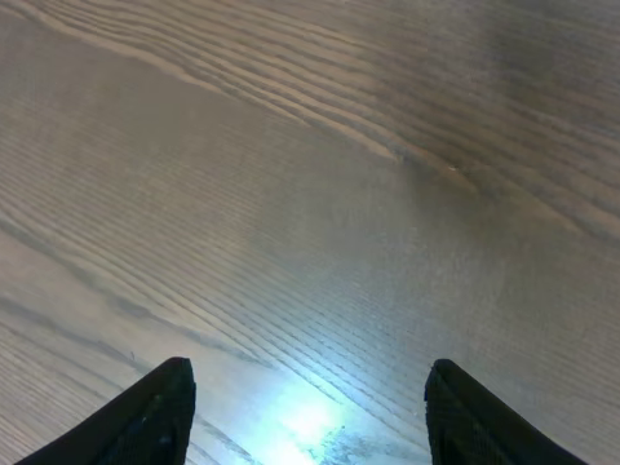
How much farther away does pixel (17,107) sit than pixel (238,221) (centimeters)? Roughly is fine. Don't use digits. six centimetres
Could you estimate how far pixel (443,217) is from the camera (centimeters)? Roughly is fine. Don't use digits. thirty-one centimetres
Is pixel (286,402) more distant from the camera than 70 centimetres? no
